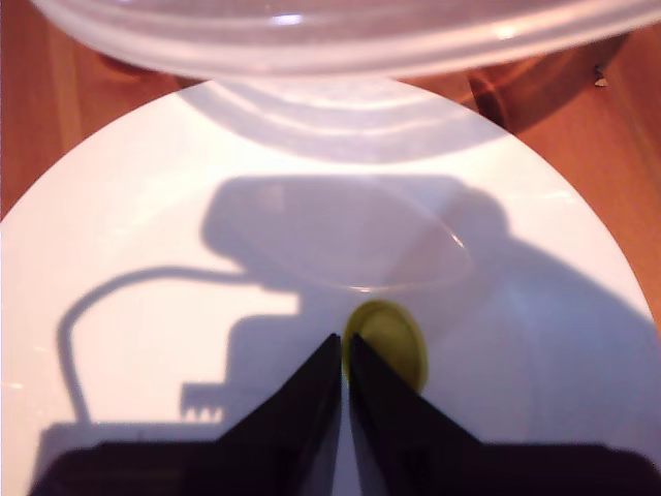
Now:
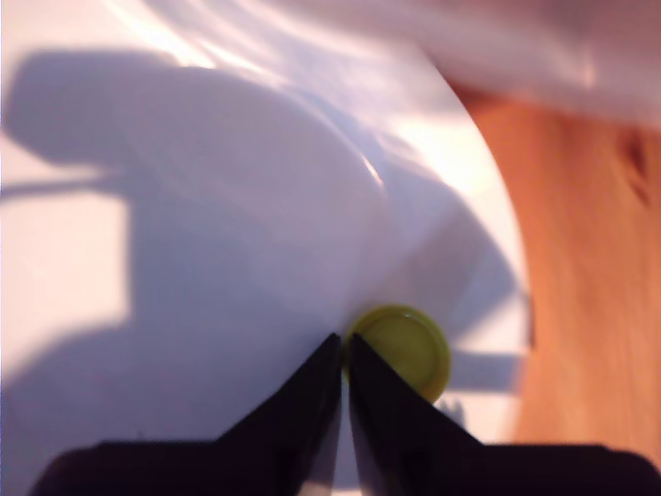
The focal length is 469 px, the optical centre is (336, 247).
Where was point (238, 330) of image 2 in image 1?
hidden
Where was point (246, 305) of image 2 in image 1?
hidden
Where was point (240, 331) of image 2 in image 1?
hidden
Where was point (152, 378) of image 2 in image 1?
hidden
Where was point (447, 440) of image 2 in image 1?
on the gripper
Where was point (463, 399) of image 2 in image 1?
hidden
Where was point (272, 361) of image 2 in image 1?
hidden
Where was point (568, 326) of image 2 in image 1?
out of view
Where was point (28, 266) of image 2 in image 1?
[179, 372]
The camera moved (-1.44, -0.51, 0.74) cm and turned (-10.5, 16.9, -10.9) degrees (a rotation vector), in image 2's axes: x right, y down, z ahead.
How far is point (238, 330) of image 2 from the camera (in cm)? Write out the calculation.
In image 1: hidden, so can't triangulate
Estimated depth ≈ 13.3 cm
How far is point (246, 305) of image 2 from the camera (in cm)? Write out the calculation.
In image 1: hidden, so can't triangulate
Estimated depth ≈ 13.4 cm
